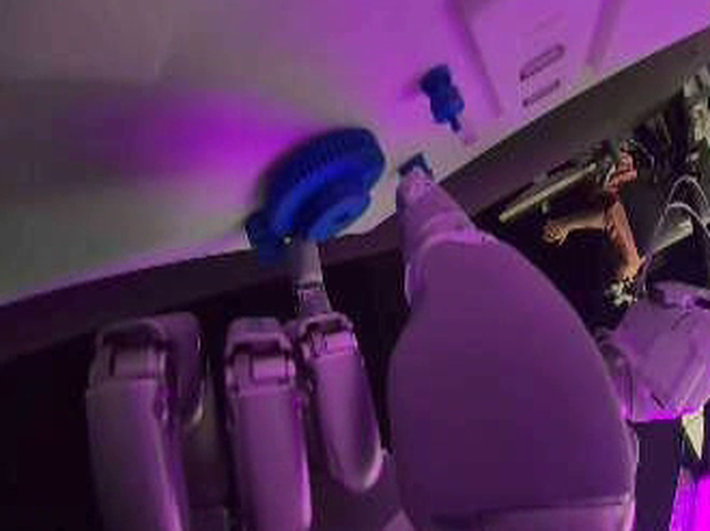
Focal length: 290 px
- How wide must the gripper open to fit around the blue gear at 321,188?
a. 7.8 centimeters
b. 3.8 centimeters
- b. 3.8 centimeters
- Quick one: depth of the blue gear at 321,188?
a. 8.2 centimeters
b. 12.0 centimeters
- b. 12.0 centimeters
